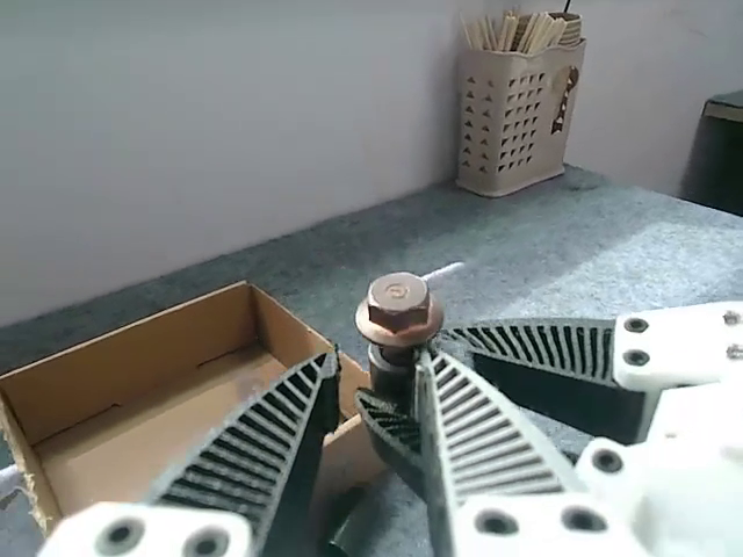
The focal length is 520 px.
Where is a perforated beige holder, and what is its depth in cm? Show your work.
Location: (517, 98)
Edges: (519, 188), (522, 54)
Apparent size = sqrt((522 - 519)^2 + (188 - 54)^2) = 134 px
True size ≈ 15.1 cm
Distance from the camera = focal length * true size / apparent size = 520 * 15.1 / 134 = 58.6 cm
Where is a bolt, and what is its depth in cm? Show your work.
Location: (398, 298)
Edges: (367, 302), (430, 302)
Apparent size = 430 - 367 = 63 px
True size ≈ 1.5 cm
Distance from the camera = focal length * true size / apparent size = 520 * 1.5 / 63 = 12.4 cm
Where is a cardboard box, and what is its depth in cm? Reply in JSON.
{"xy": [101, 414], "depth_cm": 32.1}
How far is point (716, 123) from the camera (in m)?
1.02
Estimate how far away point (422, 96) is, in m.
0.57
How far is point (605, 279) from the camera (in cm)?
45.7
